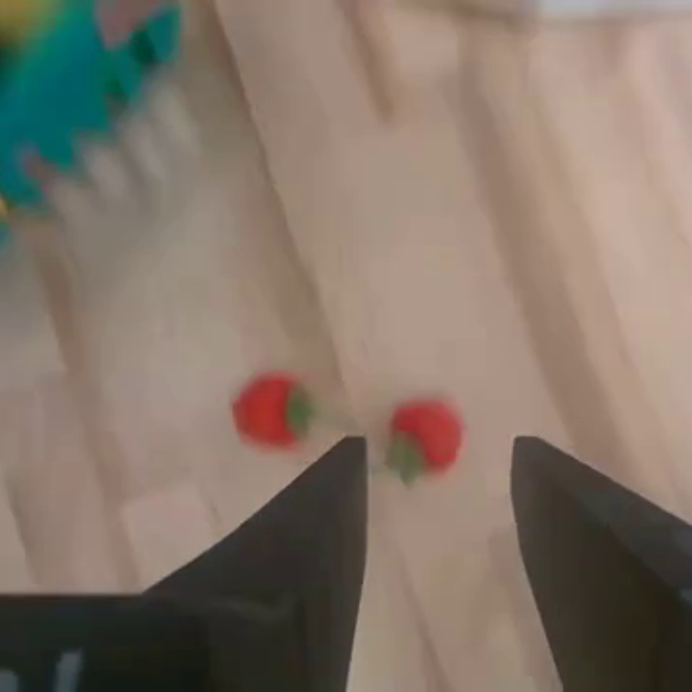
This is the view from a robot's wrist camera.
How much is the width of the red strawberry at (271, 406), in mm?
It measures about 38 millimeters.
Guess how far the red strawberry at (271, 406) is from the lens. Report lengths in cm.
Depth: 30.8 centimeters.
